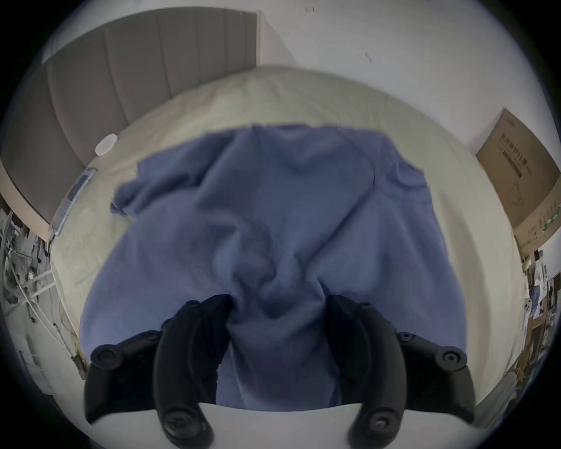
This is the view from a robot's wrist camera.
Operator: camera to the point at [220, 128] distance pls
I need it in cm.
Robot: 21.6cm.
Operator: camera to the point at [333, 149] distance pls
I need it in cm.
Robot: 18.4cm.
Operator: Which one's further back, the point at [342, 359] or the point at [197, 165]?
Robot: The point at [197, 165].
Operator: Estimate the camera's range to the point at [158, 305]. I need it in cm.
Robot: 11.5cm.
